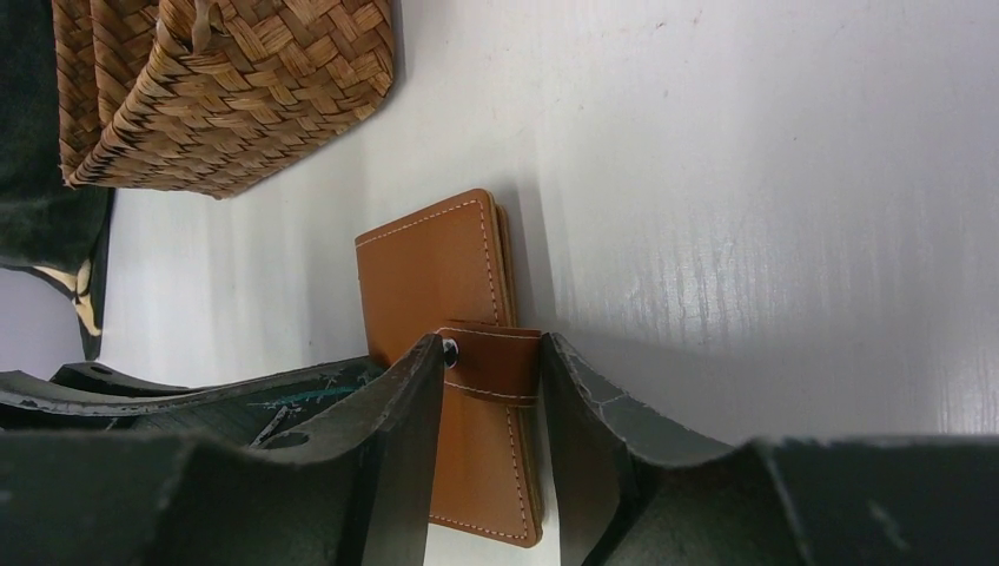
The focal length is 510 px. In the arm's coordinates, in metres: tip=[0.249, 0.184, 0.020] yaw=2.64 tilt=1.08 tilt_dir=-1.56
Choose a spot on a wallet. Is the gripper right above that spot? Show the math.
Wallet: at (435, 274)
Spot straight below the gripper: (492, 342)
Gap right in the picture ≈ -0.027 m
Gap up in the picture ≈ 0.020 m
Picture right, in the arm's axes = (cos(yaw), sin(yaw)) = (cos(2.64), sin(2.64)) = (-0.877, 0.481)
Picture up, in the arm's axes = (-sin(yaw), cos(yaw)) = (-0.481, -0.877)
Move = gap right × picture right + gap up × picture up = -0.027 × (-0.877, 0.481) + 0.020 × (-0.481, -0.877) = (0.014, -0.031) m
Goal = tip + move = (0.249, 0.184) + (0.014, -0.031) = (0.263, 0.153) m
Length of the move = √(0.014² + (-0.031)²) = 0.034 m
Lined up (within 0.02 m)? 0.034 ≥ 0.02, so no
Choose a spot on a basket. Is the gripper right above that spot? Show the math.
Basket: at (213, 87)
Spot straight below the gripper: (492, 342)
Gap right in the picture ≈ -0.083 m
Gap up in the picture ≈ 0.082 m
Picture right, in the arm's axes = (cos(yaw), sin(yaw)) = (cos(2.64), sin(2.64)) = (-0.877, 0.481)
Picture up, in the arm's axes = (-sin(yaw), cos(yaw)) = (-0.481, -0.877)
Move = gap right × picture right + gap up × picture up = -0.083 × (-0.877, 0.481) + 0.082 × (-0.481, -0.877) = (0.033, -0.112) m
Goal = tip + move = (0.249, 0.184) + (0.033, -0.112) = (0.282, 0.072) m
Length of the move = √(0.033² + (-0.112)²) = 0.117 m
Lined up (within 0.02 m)? 0.117 ≥ 0.02, so no
